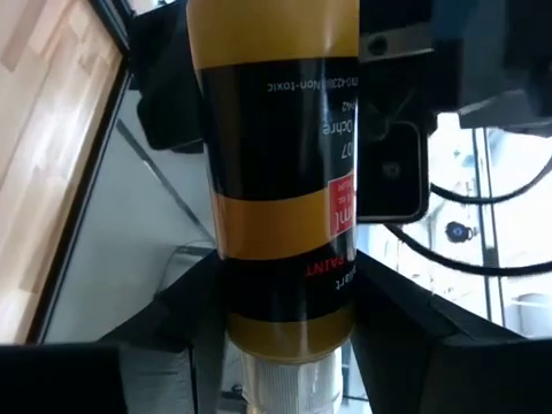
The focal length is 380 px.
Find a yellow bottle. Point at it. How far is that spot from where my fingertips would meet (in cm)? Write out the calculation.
Where the fingertips would meet: at (293, 268), depth ≈ 10.9 cm
Yellow bottle: at (276, 173), depth ≈ 7.3 cm
Ahead = object depth - fingertip depth = 7.3 - 10.9 = -3.6 cm
Right of the fingertips ≈ -0.7 cm
Down from the fingertips ≈ -2.5 cm
Straight-line distance = sqrt(ahead^2 + right^2 + down^2) = sqrt((-3.6)^2 + (-0.7)^2 + (-2.5)^2) = 4.4 cm
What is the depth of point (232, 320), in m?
0.091
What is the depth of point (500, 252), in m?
3.191
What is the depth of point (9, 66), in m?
0.466
